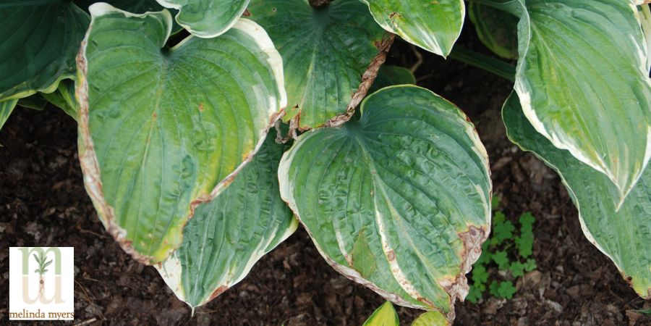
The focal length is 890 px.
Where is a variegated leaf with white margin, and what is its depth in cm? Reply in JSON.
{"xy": [168, 120], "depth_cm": 65.4}
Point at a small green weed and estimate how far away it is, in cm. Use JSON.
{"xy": [503, 256], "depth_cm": 96.3}
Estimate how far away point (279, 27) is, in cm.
74.7
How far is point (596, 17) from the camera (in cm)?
71.1
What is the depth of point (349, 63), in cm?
74.7
